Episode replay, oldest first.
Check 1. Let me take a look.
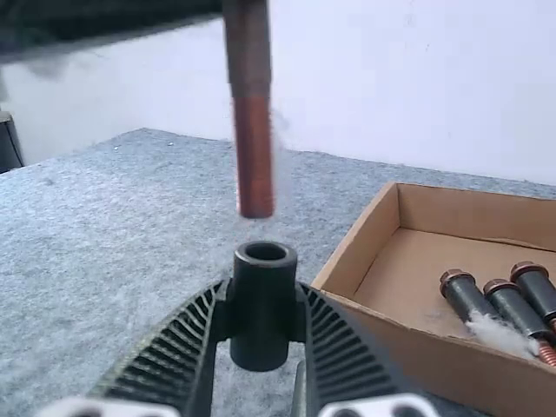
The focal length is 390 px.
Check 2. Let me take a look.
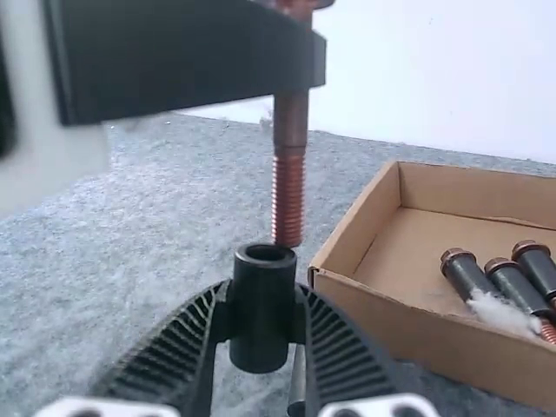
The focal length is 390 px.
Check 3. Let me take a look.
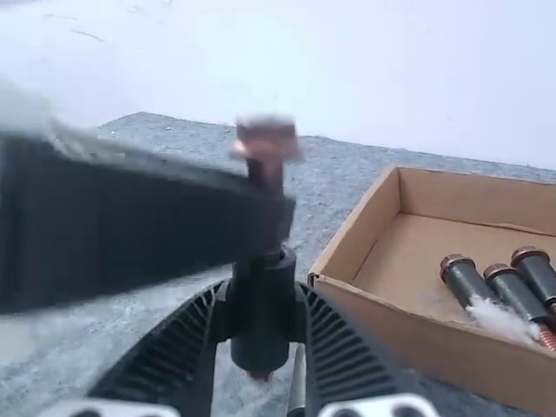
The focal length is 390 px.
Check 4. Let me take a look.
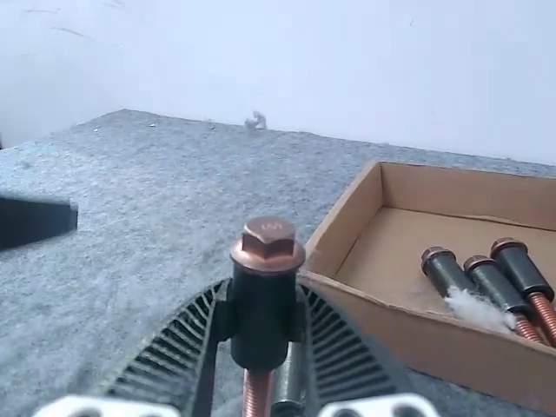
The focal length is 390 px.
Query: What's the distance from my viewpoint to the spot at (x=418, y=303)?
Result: Approximately 22.4cm.
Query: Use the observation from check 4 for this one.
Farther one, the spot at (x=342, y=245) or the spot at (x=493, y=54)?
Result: The spot at (x=493, y=54).
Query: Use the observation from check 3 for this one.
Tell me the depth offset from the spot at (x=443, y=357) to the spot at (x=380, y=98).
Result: Approximately 26.6cm.
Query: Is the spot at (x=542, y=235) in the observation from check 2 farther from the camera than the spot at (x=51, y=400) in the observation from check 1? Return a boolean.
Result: True
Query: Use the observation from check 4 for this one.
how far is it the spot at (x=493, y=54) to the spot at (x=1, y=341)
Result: Approximately 43.6cm.
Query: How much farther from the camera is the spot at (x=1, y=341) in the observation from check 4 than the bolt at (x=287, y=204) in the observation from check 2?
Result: 10.9cm.
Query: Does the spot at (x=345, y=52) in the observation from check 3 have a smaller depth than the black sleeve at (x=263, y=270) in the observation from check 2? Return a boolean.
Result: False
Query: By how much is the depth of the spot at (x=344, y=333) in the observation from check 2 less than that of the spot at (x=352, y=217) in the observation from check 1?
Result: 25.6cm.
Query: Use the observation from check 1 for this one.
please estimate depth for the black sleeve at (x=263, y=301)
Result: Approximately 11.0cm.
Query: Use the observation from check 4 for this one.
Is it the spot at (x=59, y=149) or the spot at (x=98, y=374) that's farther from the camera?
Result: The spot at (x=59, y=149).
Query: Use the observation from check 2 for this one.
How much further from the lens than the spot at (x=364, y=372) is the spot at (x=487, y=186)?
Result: Approximately 19.7cm.
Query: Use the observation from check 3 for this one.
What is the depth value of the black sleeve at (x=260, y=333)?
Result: Approximately 11.8cm.
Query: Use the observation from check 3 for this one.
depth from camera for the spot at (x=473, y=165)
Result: Approximately 39.7cm.
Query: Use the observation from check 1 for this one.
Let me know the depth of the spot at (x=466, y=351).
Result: Approximately 16.3cm.
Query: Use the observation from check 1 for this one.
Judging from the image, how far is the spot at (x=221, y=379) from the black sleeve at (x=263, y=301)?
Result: Approximately 11.6cm.
